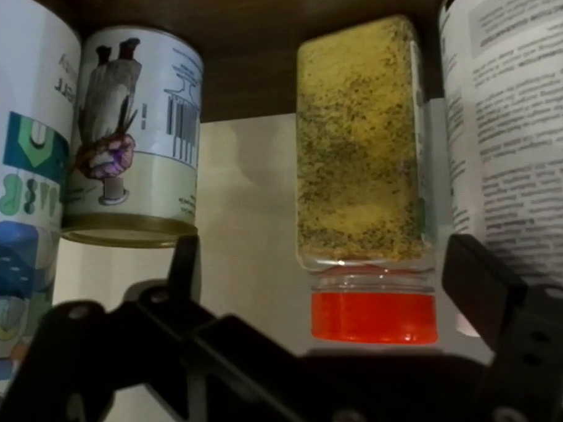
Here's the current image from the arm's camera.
Input: Estimate how far from the lens the canister at (546, 143) is. Use metres.
Output: 0.14 m
Input: how much farther is pixel (120, 14) compared to pixel (538, 87)
Use metres.
Output: 0.06 m
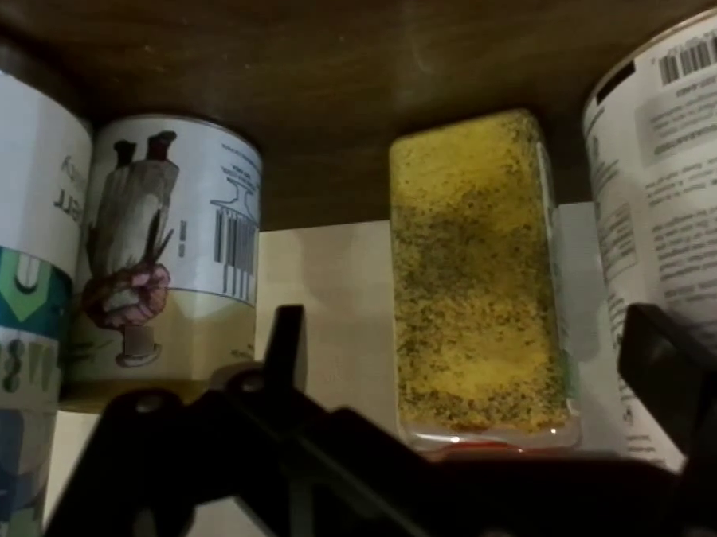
Input: Estimate how far from the lens the spice bottle at (473, 258) is. Use metres.
Output: 0.20 m
